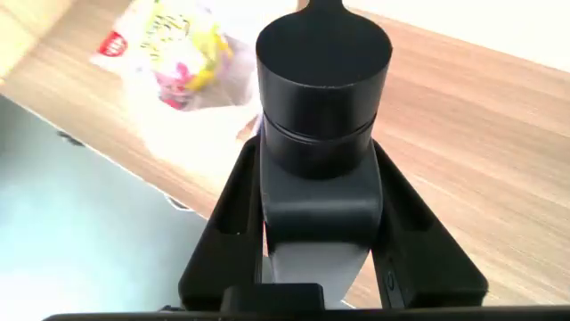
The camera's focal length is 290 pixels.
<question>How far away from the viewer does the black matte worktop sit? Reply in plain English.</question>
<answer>I don't see a black matte worktop.</answer>
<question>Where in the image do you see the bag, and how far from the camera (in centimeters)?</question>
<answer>188,116, 49.2 cm</answer>
